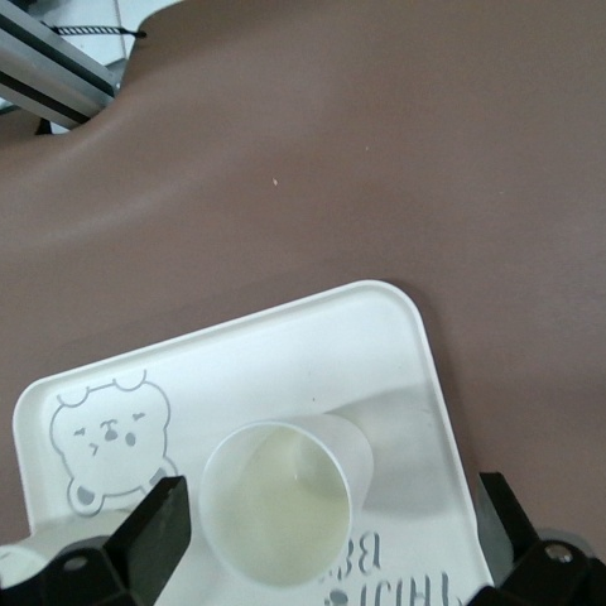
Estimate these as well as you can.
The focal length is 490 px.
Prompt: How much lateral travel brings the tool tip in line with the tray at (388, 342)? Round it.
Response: 1 inch right.

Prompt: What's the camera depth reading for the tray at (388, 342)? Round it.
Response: 12 inches.

